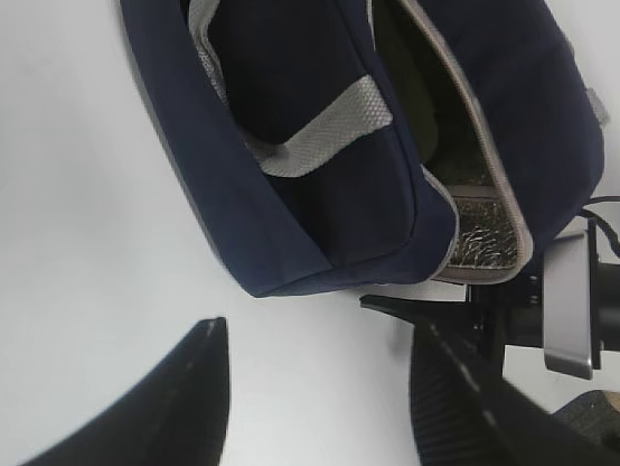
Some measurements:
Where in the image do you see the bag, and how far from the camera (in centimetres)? column 312, row 175, 26 centimetres
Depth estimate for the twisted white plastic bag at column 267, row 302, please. I can't tell, because I don't see any twisted white plastic bag.
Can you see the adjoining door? No
